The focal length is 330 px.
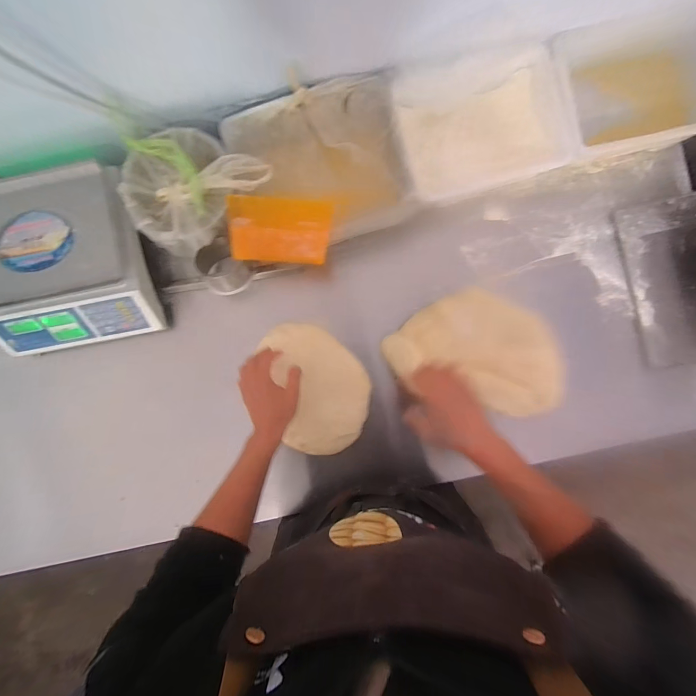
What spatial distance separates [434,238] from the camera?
71.9 centimetres

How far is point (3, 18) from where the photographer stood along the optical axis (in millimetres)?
422

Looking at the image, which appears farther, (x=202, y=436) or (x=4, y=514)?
(x=202, y=436)

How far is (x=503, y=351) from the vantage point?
61.4cm

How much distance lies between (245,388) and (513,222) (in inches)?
25.81

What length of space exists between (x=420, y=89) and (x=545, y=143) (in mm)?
286

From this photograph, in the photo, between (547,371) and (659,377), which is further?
(659,377)

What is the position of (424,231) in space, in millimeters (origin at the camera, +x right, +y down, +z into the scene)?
(165, -253, 717)

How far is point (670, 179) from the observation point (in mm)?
715

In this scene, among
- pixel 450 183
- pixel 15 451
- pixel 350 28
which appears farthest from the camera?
pixel 15 451

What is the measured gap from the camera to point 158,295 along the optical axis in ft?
2.369

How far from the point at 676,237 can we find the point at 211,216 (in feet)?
3.222

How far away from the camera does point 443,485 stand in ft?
2.382

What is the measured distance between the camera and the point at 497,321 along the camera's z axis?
0.625 metres

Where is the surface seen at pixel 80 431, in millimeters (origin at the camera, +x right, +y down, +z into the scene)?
(-955, 296, 1184)

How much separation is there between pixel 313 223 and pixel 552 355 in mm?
503

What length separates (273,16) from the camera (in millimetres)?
530

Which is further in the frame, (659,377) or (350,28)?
(659,377)

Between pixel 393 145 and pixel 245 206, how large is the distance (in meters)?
0.317

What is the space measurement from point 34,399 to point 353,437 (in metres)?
1.072

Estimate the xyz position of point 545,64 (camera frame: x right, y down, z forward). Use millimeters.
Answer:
(385, -554, 649)

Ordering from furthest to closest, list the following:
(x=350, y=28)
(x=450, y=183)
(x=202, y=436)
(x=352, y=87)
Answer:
(x=202, y=436) > (x=450, y=183) > (x=352, y=87) > (x=350, y=28)

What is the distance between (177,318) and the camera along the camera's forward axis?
78.1cm
